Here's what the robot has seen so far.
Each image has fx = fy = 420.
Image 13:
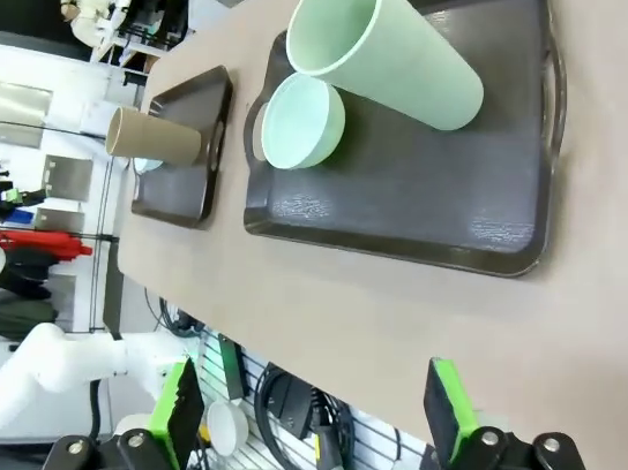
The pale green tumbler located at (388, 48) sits 24.0 centimetres from the camera.
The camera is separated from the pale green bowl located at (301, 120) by 45.1 centimetres.
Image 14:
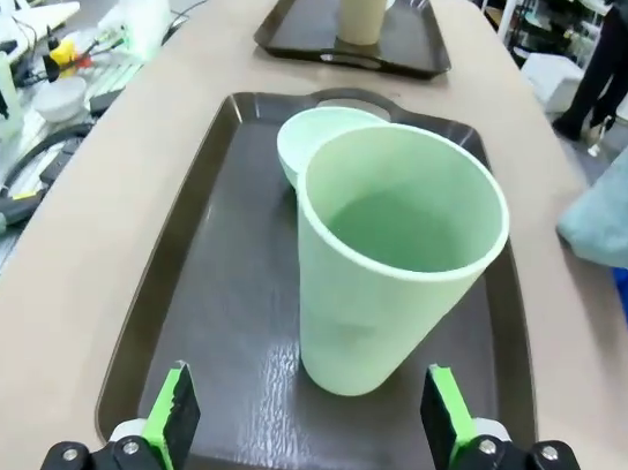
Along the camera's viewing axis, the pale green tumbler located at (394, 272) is 13.6 centimetres out.
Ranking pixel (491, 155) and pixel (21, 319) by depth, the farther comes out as pixel (491, 155).
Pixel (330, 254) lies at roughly 14.4 centimetres from the camera.
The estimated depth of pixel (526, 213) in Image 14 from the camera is 40.3 centimetres.
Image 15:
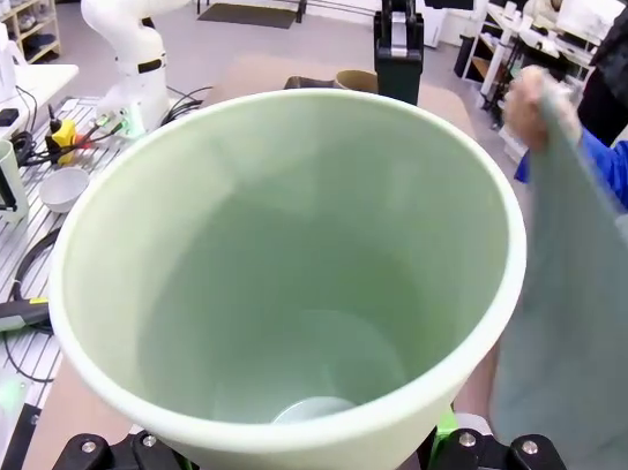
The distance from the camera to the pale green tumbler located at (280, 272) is 14.3 centimetres.
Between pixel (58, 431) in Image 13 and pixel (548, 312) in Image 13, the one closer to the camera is pixel (548, 312) in Image 13.
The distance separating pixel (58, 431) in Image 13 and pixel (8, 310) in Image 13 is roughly 147.3 centimetres.
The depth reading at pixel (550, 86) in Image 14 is 217.0 centimetres.
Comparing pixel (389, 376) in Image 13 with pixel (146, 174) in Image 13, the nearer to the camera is pixel (389, 376) in Image 13.
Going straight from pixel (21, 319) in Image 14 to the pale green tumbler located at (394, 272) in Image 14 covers 30.8 centimetres.
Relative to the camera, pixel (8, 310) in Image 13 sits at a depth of 307.0 centimetres.
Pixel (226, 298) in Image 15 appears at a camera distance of 13.7 centimetres.
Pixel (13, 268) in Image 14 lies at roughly 31.0 centimetres from the camera.
